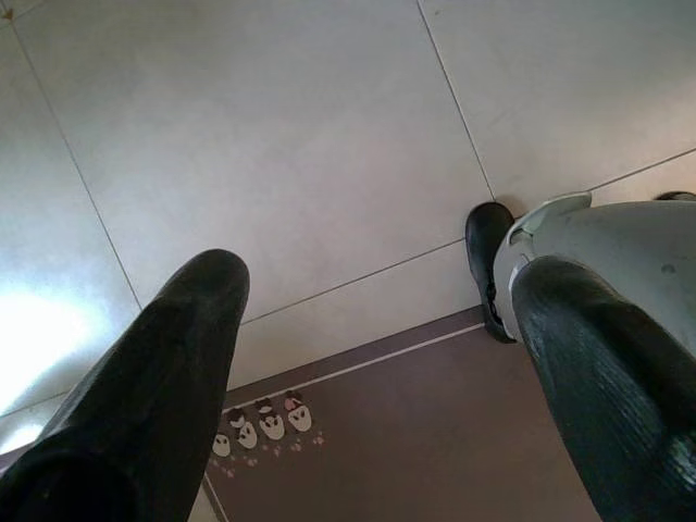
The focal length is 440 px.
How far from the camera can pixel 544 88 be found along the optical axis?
56.9 cm

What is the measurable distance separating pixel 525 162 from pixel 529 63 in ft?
0.407

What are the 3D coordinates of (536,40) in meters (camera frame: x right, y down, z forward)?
(0.233, -0.277, 0.556)

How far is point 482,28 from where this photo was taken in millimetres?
560

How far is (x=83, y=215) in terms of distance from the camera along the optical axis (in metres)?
0.630

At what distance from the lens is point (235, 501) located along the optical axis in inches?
27.05

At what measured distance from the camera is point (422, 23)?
0.564 meters

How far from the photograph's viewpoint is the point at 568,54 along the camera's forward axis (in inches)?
21.91

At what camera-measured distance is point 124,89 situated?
0.596 metres

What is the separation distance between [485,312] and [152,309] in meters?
0.577

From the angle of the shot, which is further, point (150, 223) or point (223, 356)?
point (150, 223)

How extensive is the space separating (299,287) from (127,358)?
568 millimetres

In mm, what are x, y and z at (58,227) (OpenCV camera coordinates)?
(-424, -47, 637)

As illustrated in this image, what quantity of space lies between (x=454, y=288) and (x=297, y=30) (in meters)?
0.399

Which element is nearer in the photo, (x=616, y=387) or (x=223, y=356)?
(x=616, y=387)

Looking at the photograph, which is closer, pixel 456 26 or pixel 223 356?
pixel 223 356

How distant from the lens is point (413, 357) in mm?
636

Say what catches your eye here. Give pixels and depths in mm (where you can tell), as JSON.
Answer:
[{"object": "tiled floor", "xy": [273, 143], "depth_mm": 598}, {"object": "brown mat", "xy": [413, 436]}]
